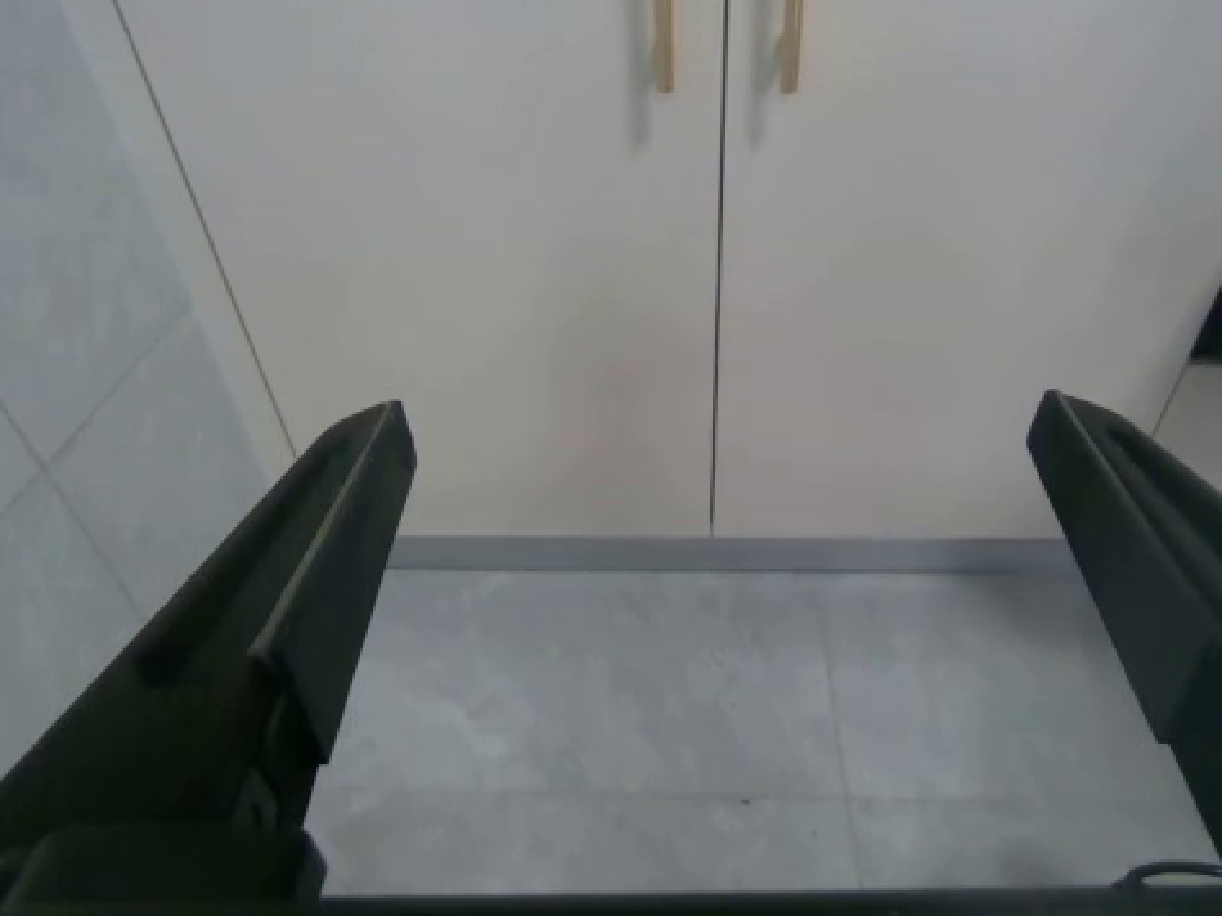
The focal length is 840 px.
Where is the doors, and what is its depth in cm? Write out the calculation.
Position in the image: (487, 248)
Edges: (222, 262), (716, 262)
Span in the image = 716 − 222 = 494 px
True span ≈ 40.4 cm
Distance from the camera = focal length × true span ÷ span in the image = 840 × 40.4 ÷ 494 = 68.7 cm
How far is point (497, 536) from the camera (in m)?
0.906
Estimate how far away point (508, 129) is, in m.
0.602
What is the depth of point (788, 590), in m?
1.010
